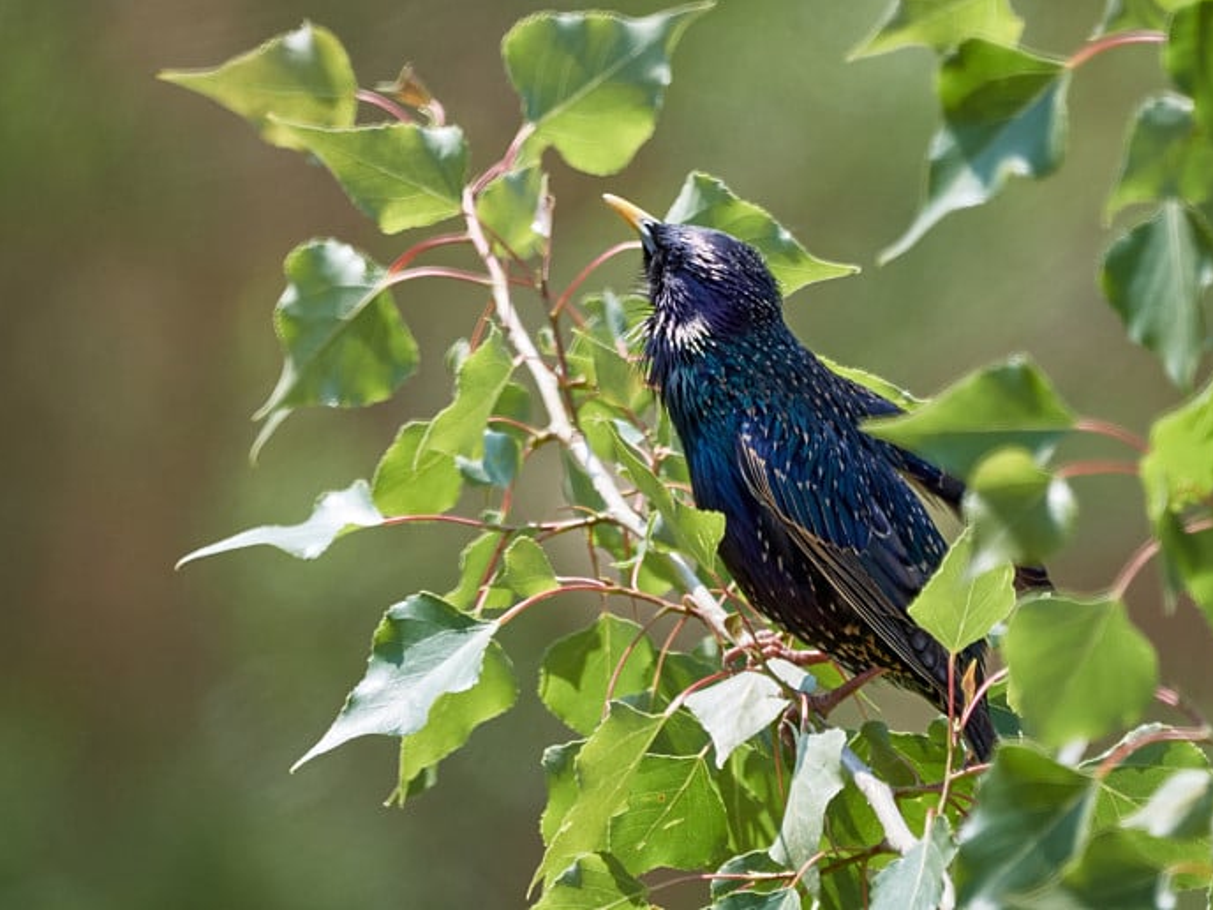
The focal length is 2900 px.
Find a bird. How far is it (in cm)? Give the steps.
Position in the image: (801, 471)
Endpoints: (616, 196), (981, 757)
Size in the image = sqrt((981 - 616)**2 + (757 - 196)**2) = 669 px
True size ~ 23.3 cm
Distance = focal length * true size / size in the image = 2900 * 23.3 / 669 = 101.0 cm
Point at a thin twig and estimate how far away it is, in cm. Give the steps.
Position in the image: (616, 499)
Endpoints: (462, 203), (896, 849)
Size in the image = sqrt((896 - 462)**2 + (849 - 203)**2) = 778 px
True size ~ 24.1 cm
Distance = focal length * true size / size in the image = 2900 * 24.1 / 778 = 89.8 cm
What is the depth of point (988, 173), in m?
0.622
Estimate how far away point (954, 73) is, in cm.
62.4
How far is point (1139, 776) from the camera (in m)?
0.752
